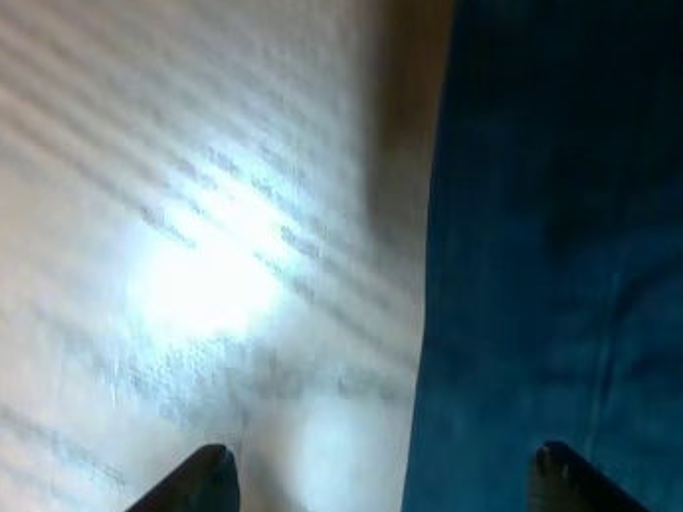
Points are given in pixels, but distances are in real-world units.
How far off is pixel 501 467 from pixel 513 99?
100 mm

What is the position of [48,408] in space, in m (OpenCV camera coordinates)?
(-0.079, 0.041, 0.180)

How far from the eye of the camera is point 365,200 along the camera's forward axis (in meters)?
0.152

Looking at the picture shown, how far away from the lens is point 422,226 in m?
0.153

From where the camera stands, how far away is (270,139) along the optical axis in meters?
0.149

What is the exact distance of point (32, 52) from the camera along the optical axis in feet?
0.481

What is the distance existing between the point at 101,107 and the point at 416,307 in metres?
0.088

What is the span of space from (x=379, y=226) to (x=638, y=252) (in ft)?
0.207

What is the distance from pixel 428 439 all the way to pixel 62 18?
0.136 meters

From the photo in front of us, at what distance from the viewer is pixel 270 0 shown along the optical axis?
13.9 cm

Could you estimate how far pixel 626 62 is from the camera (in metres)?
0.137

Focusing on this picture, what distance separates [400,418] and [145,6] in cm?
11.8

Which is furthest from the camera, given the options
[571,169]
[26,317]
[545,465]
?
[26,317]

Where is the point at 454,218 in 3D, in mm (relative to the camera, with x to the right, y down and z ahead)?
(27, -9, 153)

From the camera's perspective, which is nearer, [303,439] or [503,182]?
[503,182]

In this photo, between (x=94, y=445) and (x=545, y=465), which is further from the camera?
(x=94, y=445)

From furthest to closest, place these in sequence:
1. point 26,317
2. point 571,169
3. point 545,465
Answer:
point 26,317
point 571,169
point 545,465

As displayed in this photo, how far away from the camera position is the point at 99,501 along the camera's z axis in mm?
190

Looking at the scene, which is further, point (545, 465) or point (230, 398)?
point (230, 398)

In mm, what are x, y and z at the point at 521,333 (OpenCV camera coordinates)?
(46, 20, 162)

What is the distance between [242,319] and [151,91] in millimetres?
59

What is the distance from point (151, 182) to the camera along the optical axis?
0.509 ft

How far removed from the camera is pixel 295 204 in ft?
0.506
